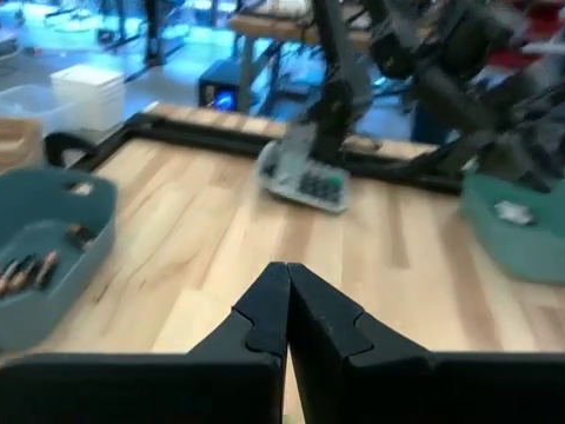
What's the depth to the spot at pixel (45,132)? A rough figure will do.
219 cm.

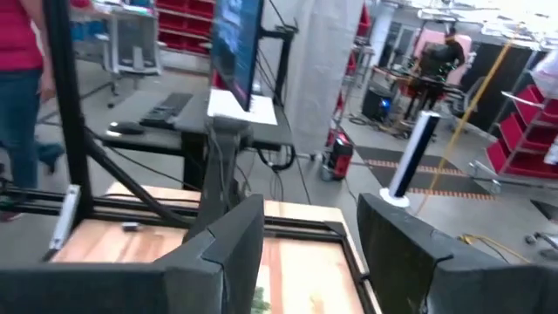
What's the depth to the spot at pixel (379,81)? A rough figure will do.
559 cm.

